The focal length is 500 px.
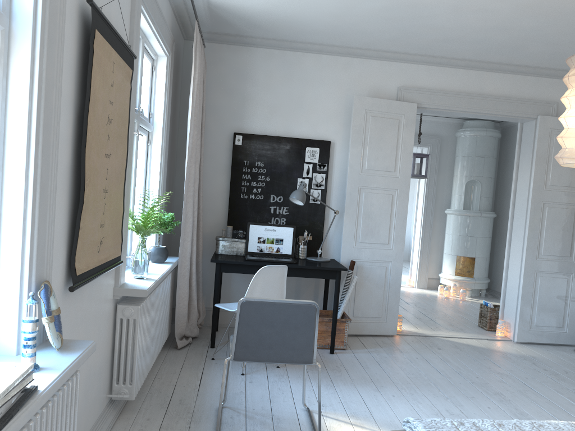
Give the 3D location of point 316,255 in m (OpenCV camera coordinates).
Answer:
(0.29, 0.30, 4.94)

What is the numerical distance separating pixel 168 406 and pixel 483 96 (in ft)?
13.5

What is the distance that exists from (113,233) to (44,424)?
47.5 inches

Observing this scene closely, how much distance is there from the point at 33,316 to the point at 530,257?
487 centimetres

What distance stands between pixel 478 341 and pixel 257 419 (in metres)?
3.06

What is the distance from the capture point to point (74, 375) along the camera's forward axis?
5.64 ft

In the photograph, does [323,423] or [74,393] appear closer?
[74,393]

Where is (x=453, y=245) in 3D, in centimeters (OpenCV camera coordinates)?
(260, 33, 778)

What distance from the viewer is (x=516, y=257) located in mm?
5286

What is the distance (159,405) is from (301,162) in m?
2.68

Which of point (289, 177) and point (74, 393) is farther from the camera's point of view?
point (289, 177)

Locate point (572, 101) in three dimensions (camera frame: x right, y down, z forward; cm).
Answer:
(138, -60, 242)

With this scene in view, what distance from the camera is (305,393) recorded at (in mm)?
3390

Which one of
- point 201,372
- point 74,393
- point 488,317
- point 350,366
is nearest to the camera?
point 74,393

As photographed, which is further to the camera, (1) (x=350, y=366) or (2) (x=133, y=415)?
(1) (x=350, y=366)

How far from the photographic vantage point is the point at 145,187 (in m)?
3.92

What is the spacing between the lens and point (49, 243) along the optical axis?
1.72 m

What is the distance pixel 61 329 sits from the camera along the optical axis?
1.73m

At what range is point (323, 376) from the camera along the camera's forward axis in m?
3.75

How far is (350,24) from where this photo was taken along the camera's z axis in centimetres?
422

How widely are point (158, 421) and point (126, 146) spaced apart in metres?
1.55

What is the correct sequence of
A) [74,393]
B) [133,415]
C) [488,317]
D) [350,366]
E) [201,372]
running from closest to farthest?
[74,393]
[133,415]
[201,372]
[350,366]
[488,317]

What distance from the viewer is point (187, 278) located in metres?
4.12
